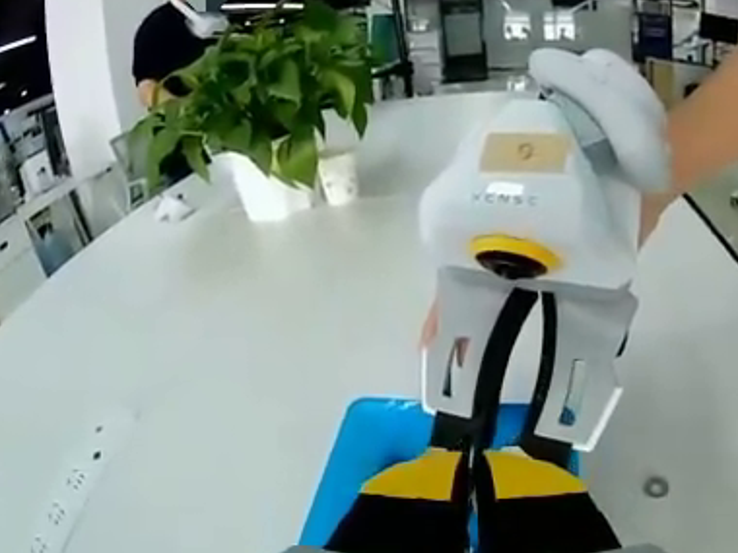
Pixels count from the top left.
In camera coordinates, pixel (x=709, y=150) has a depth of 0.151 m.
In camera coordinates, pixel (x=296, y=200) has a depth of 0.631 m.
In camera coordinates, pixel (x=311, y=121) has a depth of 0.522 m.
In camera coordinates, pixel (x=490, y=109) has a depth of 1.162 m.
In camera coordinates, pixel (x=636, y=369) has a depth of 0.246 m.
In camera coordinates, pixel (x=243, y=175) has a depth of 0.602 m.
